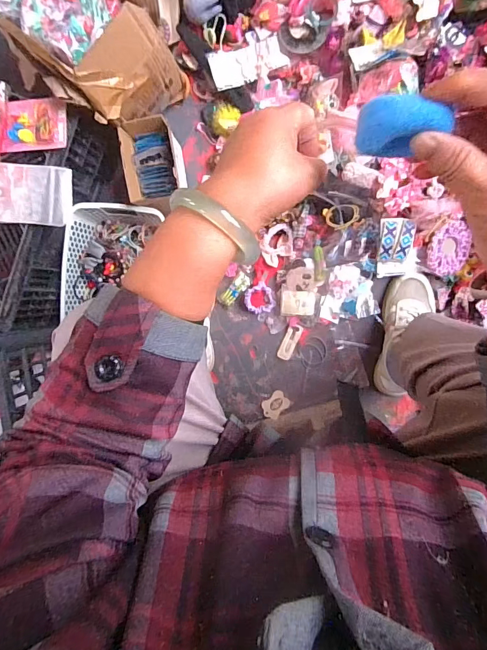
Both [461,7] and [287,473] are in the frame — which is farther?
[461,7]

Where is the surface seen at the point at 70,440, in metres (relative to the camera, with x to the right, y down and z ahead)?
(-0.120, 0.080, 0.268)

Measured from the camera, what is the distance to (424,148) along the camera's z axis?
0.224m

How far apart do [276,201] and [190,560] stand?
0.236m

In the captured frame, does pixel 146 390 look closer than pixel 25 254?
Yes

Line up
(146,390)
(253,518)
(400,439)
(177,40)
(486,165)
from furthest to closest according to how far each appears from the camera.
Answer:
(177,40), (400,439), (146,390), (253,518), (486,165)

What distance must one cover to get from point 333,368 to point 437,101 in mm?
624

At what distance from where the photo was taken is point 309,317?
784 millimetres

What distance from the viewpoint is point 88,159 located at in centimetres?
71.8

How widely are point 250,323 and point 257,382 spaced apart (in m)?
0.128

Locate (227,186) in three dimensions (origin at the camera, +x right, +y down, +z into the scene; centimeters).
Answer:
(-1.1, -9.4, 26.1)

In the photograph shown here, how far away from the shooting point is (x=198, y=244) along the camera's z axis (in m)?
0.257

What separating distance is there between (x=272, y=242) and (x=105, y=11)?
44.8 centimetres

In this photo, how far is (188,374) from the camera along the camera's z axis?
0.306 meters

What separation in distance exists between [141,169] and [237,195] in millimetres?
534

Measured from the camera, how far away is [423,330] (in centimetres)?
62.2

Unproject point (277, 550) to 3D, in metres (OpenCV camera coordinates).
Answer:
(0.020, 0.133, 0.228)

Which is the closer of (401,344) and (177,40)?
(401,344)

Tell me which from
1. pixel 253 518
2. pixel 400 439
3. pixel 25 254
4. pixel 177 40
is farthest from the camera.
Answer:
pixel 177 40

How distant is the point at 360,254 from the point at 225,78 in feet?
1.386

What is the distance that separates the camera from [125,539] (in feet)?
0.804

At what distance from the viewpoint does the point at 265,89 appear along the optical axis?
74.8cm

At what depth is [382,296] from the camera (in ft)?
2.554
